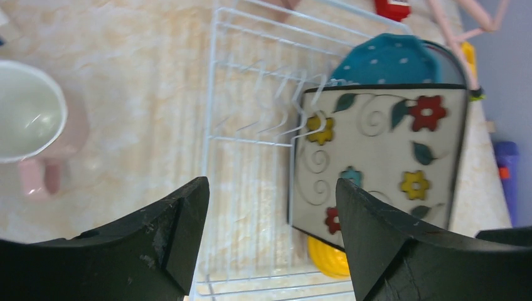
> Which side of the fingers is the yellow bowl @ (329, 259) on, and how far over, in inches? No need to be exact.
For the fingers to line up with the yellow bowl @ (329, 259), the hand should shift 3 inches right.
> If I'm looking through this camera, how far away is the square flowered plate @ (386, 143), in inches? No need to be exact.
From the viewpoint of this photo, the square flowered plate @ (386, 143) is 13 inches away.
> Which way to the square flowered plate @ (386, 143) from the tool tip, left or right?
Relative to the end effector, the square flowered plate @ (386, 143) falls on the right.
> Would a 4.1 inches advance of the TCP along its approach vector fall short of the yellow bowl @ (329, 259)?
no
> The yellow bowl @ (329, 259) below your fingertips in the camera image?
Yes.
